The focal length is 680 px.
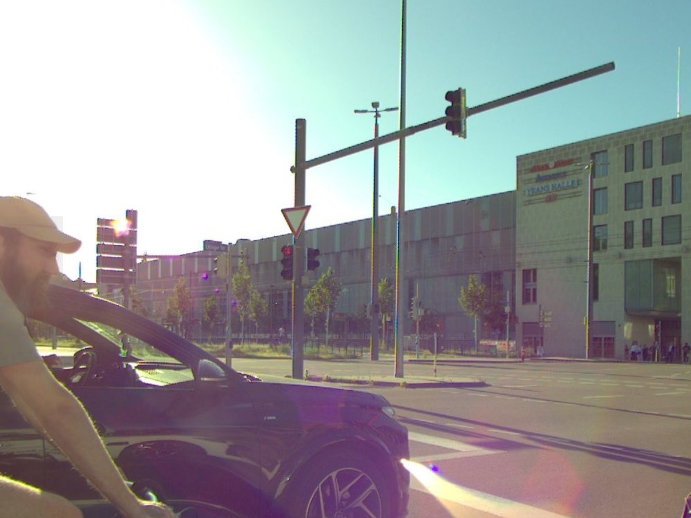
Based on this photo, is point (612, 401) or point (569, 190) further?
point (569, 190)

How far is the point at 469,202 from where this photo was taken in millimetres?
82070

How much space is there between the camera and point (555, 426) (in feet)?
33.6

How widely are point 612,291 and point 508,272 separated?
39.8 feet

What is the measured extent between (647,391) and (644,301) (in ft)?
176

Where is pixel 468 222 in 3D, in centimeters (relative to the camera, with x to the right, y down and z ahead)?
(1403, -389, 8195)

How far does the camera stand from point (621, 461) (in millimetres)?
7771

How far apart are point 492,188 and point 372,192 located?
1618 inches

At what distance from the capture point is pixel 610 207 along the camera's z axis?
69738 millimetres

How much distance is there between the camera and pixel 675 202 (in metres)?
65.4

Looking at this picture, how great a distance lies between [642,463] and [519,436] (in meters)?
1.79

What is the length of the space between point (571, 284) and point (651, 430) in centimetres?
6426

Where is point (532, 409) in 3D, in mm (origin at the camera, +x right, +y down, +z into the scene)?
(3269, 2569, 12286)

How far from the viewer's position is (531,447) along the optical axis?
8.43 metres

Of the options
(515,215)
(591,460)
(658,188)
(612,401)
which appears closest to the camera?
(591,460)

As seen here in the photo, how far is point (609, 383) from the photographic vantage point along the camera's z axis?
19.4 m

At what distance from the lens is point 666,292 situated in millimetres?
68348

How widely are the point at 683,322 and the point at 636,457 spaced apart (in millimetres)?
61782

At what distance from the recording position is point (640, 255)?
67190 mm

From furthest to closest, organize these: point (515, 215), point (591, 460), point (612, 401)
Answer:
1. point (515, 215)
2. point (612, 401)
3. point (591, 460)

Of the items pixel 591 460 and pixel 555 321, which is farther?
pixel 555 321

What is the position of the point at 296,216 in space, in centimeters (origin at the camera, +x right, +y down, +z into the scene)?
(-118, -97, 1638)

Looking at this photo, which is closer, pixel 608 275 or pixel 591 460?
pixel 591 460
